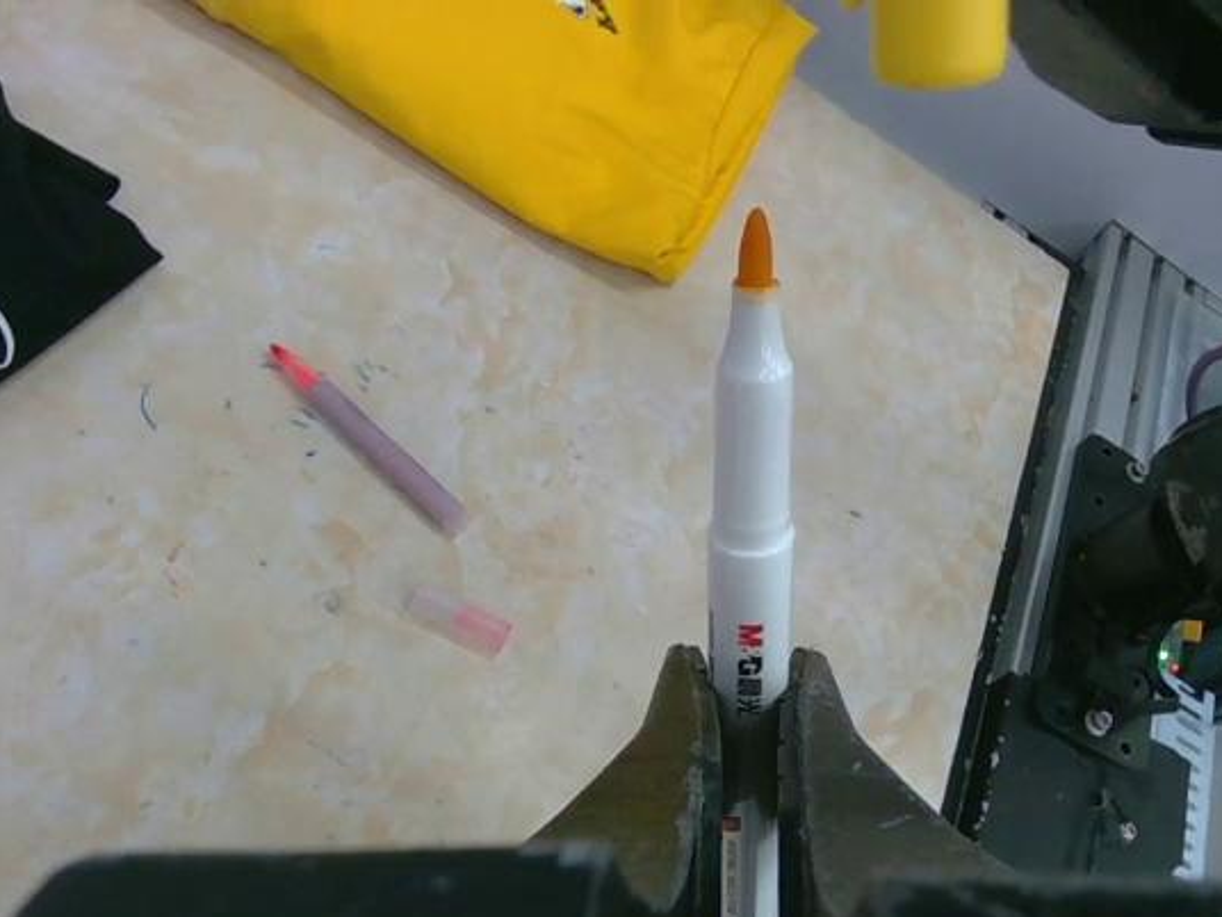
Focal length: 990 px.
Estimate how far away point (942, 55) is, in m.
0.077
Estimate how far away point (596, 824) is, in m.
0.083
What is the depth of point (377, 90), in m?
0.450
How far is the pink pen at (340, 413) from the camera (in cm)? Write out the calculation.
Actual size ≈ 10.5 cm
Edges: (270, 347), (462, 529)
Size in the image = √((462 - 270)² + (529 - 347)²) = 265 px
Distance = focal length · actual size / size in the image = 990 · 10.5 / 265 = 39.2 cm
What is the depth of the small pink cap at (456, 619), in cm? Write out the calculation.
Actual size ≈ 4.0 cm
Edges: (407, 597), (504, 642)
Size in the image = √((504 - 407)² + (642 - 597)²) = 107 px
Distance = focal length · actual size / size in the image = 990 · 4.0 / 107 = 37.0 cm
